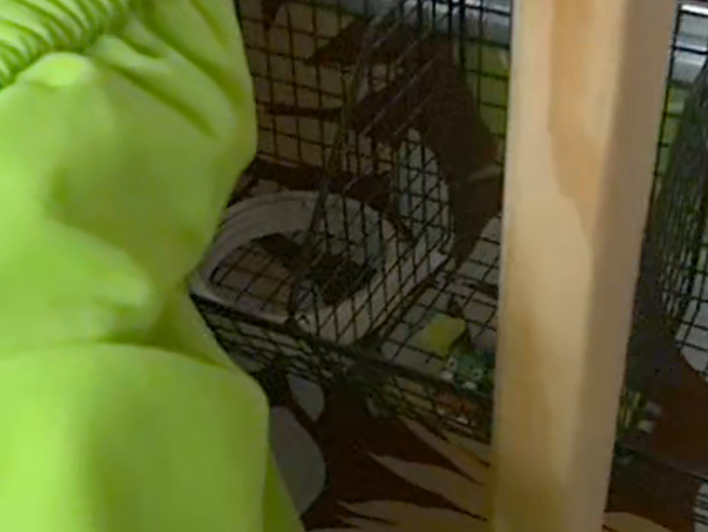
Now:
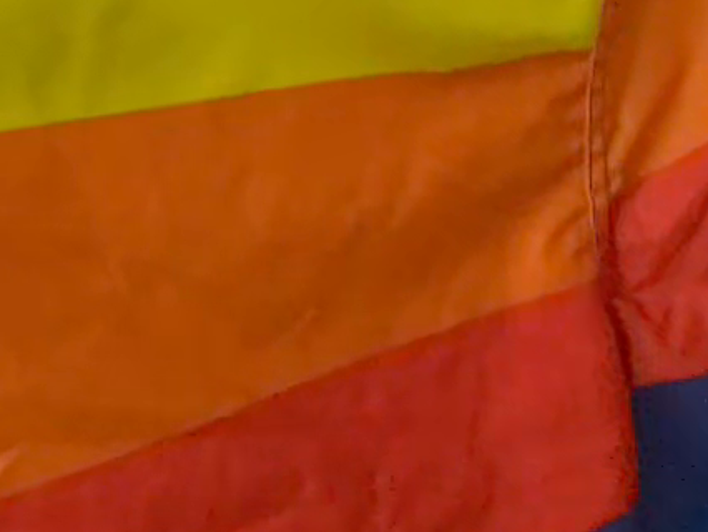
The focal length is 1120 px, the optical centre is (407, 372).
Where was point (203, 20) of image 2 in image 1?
out of view
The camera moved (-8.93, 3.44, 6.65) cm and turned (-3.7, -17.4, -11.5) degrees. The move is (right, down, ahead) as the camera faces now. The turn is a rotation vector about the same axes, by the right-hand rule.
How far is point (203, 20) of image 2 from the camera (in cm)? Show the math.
In image 1: out of view, so can't triangulate
Depth ≈ 22.8 cm
